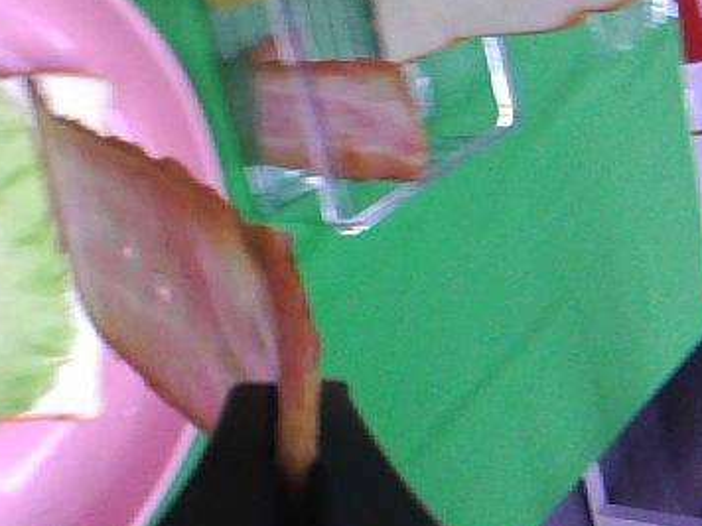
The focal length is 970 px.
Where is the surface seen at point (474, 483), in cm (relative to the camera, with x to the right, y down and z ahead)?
(6.2, 11.1, 50.8)

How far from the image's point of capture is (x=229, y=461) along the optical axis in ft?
0.316

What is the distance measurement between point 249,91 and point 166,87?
62mm

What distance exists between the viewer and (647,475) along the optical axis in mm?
2397

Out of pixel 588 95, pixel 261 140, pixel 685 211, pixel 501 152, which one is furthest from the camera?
pixel 685 211

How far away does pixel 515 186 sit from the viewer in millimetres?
540

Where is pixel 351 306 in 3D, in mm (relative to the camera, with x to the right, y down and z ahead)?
(0, 19, 435)

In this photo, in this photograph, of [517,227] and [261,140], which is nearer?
[261,140]

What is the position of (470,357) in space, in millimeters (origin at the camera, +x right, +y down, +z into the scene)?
(60, 48, 505)

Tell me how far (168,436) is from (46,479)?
4.0 cm

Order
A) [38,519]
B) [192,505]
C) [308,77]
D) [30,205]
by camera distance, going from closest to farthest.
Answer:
[192,505]
[30,205]
[38,519]
[308,77]

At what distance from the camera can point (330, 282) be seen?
1.388 feet

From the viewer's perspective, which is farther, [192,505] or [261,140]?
[261,140]

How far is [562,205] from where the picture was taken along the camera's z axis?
0.580m

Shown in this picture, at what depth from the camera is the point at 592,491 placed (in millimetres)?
2156

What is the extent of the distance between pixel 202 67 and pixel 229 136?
29mm

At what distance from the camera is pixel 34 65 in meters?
0.296

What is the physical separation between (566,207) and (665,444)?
6.735 ft

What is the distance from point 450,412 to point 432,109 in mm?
150

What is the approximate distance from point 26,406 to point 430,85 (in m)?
0.268

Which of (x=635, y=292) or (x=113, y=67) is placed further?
(x=635, y=292)

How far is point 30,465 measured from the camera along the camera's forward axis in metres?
0.307

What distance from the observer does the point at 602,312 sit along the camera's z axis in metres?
0.616
